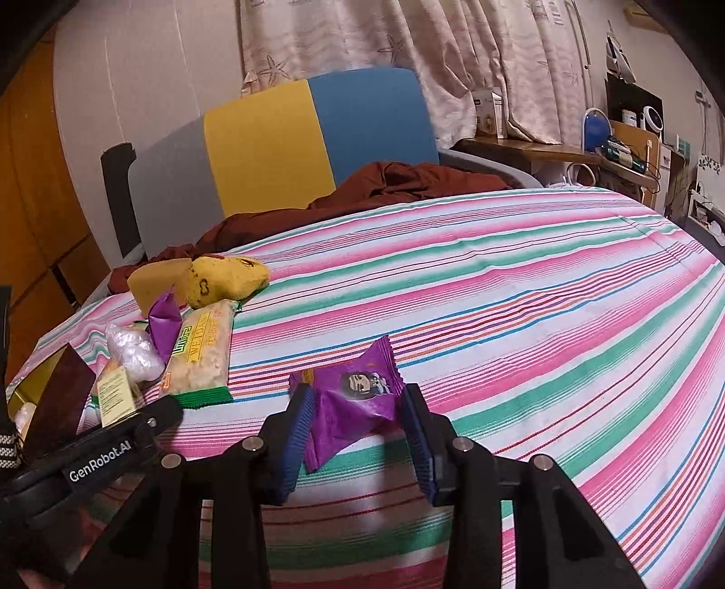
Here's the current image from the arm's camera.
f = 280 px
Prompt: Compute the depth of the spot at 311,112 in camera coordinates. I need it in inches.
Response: 27.7 inches

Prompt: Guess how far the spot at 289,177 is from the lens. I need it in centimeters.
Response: 78.3 centimeters

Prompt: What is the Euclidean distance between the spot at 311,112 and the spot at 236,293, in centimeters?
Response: 79.0 centimeters

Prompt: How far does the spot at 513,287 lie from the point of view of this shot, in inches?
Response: 7.8 inches

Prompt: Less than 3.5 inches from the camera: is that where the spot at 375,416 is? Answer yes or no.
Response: no

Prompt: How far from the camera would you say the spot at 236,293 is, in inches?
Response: 8.9 inches

